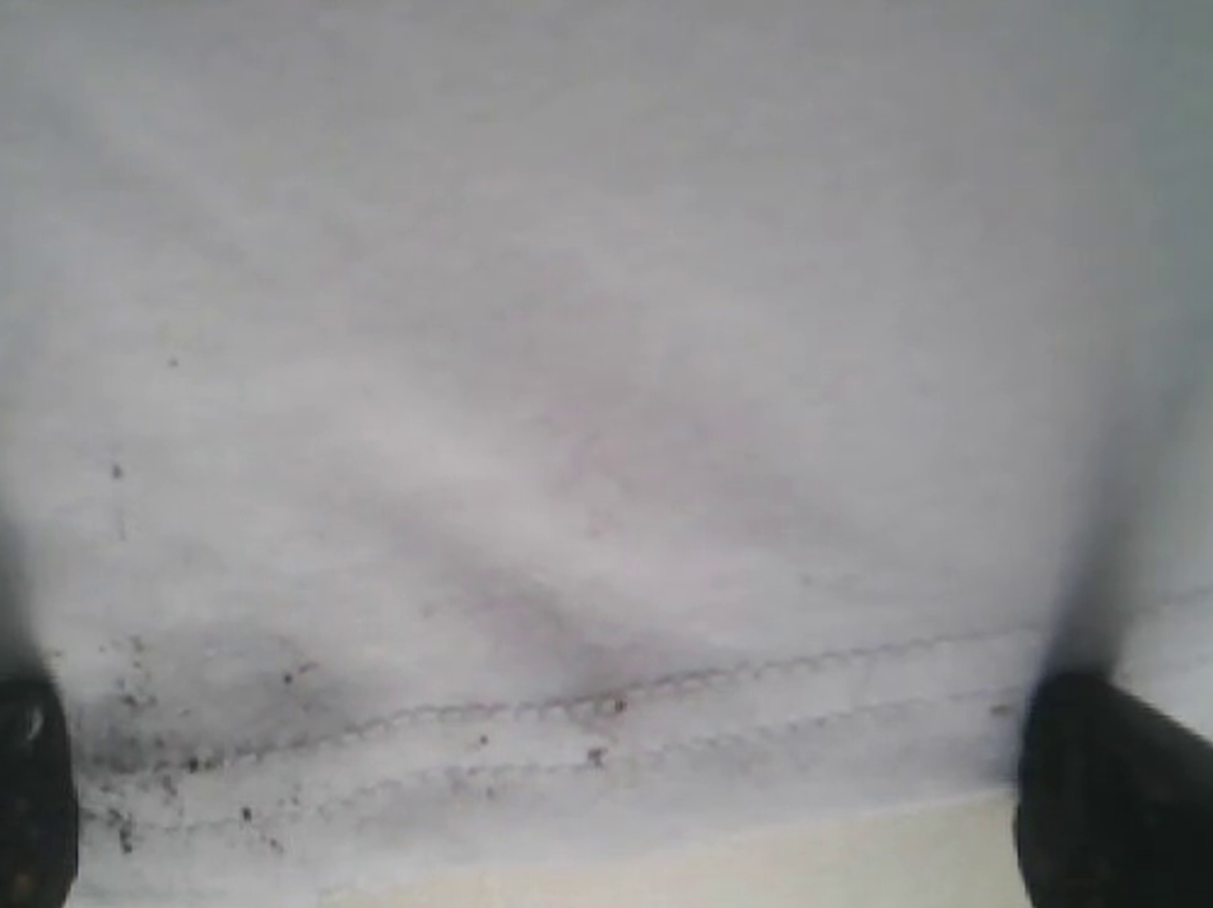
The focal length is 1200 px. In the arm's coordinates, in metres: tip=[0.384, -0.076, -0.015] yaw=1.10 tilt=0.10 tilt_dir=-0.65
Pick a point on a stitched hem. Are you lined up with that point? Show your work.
Stitched hem: pixel (574, 738)
Where the gripper would land: (560, 763)
Offset right in the image ≈ 0.001 m
Offset up in the image ≈ 0.002 m
Image right, in the arm's axes = (cos(yaw), sin(yaw)) = (cos(1.10), sin(1.10)) = (0.454, 0.891)
Image up, in the arm's axes = (-sin(yaw), cos(yaw)) = (-0.891, 0.454)
Move = offset right × image right + offset up × image up = 0.001 × (0.454, 0.891) + 0.002 × (-0.891, 0.454) = (-0.001, 0.002) m
Goal = tip + move = (0.384, -0.076) + (-0.001, 0.002) = (0.383, -0.074) m
Distance to move = √((-0.001)² + 0.002²) = 0.002 m
Lined up (within 0.02 m)? 0.002 < 0.02, so yes
